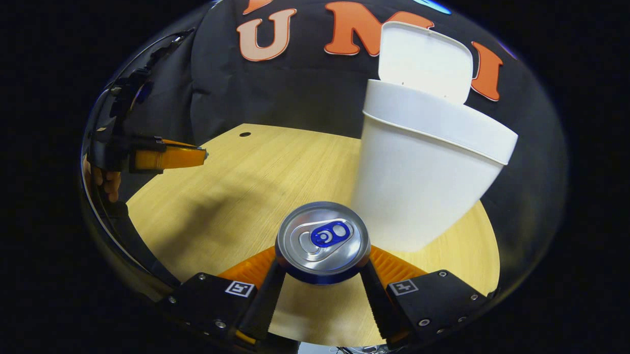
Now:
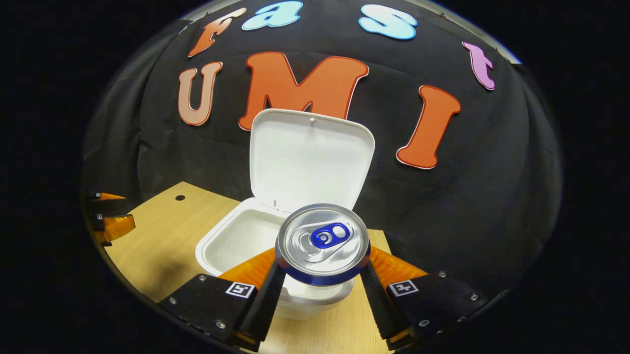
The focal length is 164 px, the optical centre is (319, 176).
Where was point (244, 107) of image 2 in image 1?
[330, 36]
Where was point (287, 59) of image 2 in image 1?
[365, 7]
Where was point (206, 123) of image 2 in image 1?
[282, 54]
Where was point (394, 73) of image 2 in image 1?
[449, 28]
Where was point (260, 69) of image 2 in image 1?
[341, 11]
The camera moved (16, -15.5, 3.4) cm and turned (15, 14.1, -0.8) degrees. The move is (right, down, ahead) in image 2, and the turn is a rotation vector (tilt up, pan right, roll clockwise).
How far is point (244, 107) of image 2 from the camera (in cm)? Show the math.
Same point in image 1: (330, 36)
Lens distortion: too large to triangulate
Estimated depth ≈ 40.3 cm
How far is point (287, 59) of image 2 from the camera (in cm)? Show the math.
Same point in image 1: (365, 7)
Lens distortion: too large to triangulate
Estimated depth ≈ 31.9 cm
